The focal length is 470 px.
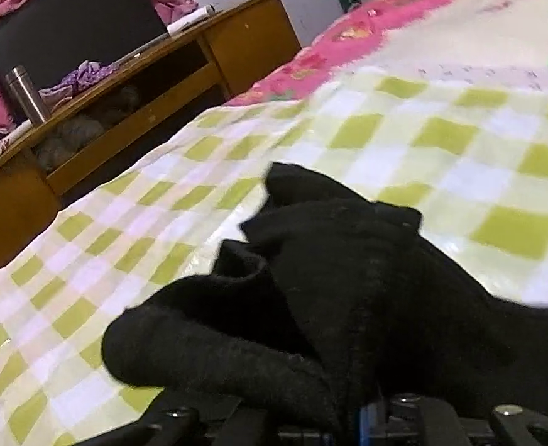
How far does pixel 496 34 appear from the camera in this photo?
0.65 meters

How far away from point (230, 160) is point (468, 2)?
0.69 metres

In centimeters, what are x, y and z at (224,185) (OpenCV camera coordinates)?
(-6.3, -4.7, 58.8)

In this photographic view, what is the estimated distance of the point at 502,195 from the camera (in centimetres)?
33.3

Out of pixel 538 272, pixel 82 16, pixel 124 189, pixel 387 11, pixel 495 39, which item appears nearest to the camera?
pixel 538 272

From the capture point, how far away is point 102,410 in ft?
1.15

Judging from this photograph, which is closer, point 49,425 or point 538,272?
point 538,272

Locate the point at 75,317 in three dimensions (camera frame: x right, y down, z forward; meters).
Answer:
(-0.241, 0.106, 0.516)

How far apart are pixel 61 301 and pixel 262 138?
0.36m

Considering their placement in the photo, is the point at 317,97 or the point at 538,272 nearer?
the point at 538,272

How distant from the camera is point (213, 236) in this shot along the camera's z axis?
1.584 ft

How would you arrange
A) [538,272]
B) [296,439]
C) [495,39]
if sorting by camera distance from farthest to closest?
[495,39] → [538,272] → [296,439]

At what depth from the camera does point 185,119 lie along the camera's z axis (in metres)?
1.41

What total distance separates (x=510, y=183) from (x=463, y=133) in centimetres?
9.6

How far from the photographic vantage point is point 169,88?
1491 millimetres

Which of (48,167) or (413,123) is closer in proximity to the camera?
(413,123)

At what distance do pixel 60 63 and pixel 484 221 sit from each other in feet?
5.03

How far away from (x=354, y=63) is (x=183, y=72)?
0.85 m

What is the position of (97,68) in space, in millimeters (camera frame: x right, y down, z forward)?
(-607, -526, 1454)

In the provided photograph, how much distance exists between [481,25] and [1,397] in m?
0.91

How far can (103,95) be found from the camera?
138.1 cm

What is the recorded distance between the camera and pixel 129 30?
157.7 cm

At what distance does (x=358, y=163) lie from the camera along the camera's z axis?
453 millimetres
